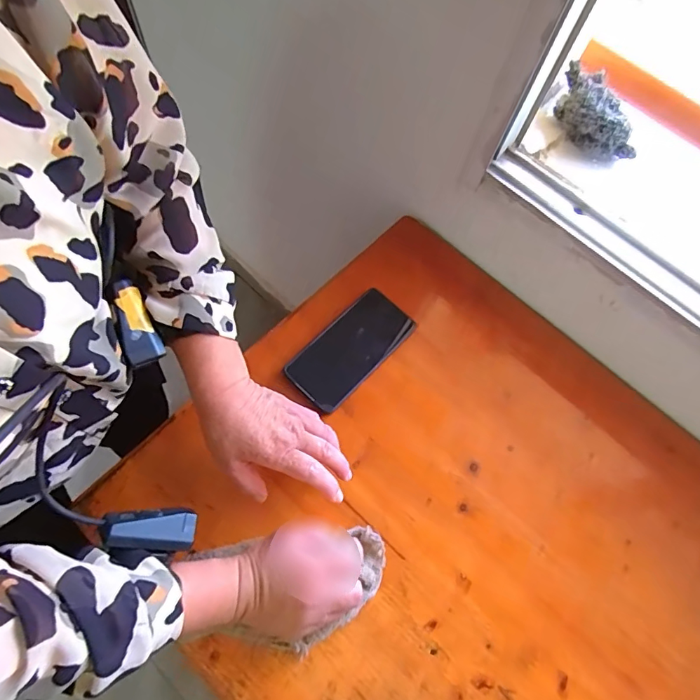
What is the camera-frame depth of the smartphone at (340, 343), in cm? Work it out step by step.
Opposite edges: (303, 395), (394, 304)
Physical size parallel to the image plane ≈ 15.8 cm
Apparent size = √((394 − 303)² + (395 − 304)²) = 129 px
Focal length ≈ 460 px
Distance from the camera = focal length × physical size ÷ apparent size = 460 × 15.8 ÷ 129 = 56.3 cm
